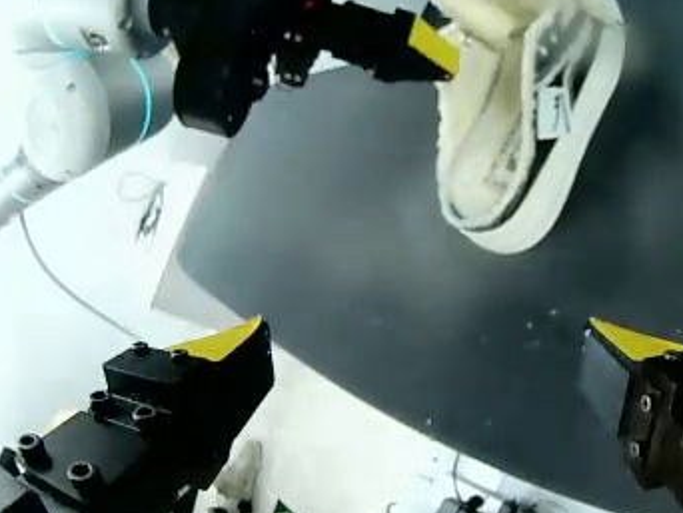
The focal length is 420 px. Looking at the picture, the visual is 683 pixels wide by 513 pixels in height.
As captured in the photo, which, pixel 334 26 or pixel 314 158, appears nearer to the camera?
pixel 334 26

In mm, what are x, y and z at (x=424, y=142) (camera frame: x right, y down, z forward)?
(78, -108, 384)

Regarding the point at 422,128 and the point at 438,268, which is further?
the point at 422,128

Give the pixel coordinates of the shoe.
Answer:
[520, 136]

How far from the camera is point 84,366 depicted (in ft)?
4.658

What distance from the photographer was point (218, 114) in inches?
7.97

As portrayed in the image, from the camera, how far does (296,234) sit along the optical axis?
47.8 cm

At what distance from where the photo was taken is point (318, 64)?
575 mm

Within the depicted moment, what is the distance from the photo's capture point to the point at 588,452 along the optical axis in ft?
0.657

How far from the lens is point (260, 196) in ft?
1.880

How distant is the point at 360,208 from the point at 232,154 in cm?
38.2

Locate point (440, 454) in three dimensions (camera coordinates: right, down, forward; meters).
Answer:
(0.214, 0.492, 0.936)

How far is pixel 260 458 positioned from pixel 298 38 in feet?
5.411

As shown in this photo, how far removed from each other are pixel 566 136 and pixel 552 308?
0.116 meters

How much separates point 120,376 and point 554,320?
0.807 ft

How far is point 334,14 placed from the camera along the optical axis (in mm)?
213

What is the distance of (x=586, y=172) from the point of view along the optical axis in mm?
256

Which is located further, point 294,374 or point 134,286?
point 294,374
